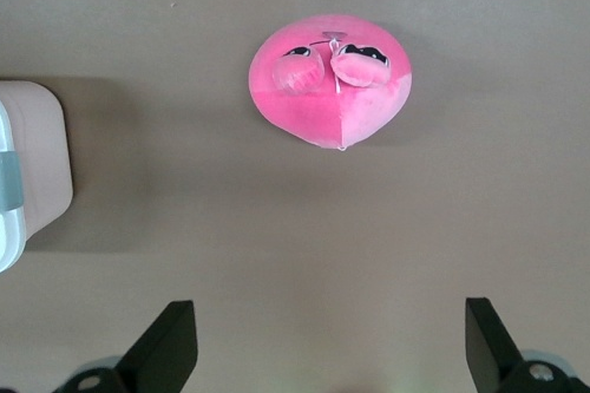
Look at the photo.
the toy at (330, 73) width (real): 16.6 centimetres
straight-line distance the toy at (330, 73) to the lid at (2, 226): 40.1 centimetres
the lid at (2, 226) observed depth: 49.7 centimetres
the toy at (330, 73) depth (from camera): 44.8 centimetres
